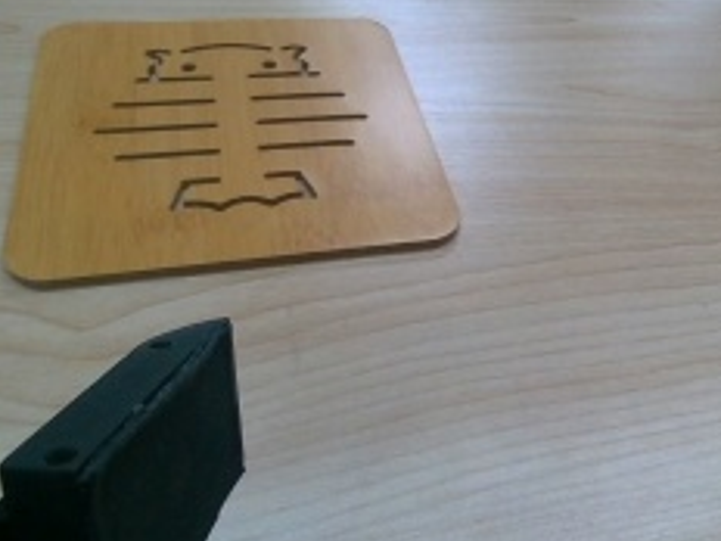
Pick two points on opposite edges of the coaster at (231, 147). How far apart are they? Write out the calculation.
Actual span: about 13.7 cm
Edge pixels: (23, 157), (420, 124)
Span in the image = sqrt((420 - 23)^2 + (157 - 124)^2) = 398 px
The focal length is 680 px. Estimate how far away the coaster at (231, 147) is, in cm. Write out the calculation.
Depth = focal length * actual span / span in the image = 680 * 13.7 / 398 = 23.4 cm
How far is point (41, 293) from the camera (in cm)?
19.3
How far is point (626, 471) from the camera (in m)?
0.182
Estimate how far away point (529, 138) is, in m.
0.269
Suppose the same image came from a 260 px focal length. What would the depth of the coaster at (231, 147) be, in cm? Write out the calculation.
Depth = focal length * actual span / span in the image = 260 * 13.7 / 398 = 8.9 cm
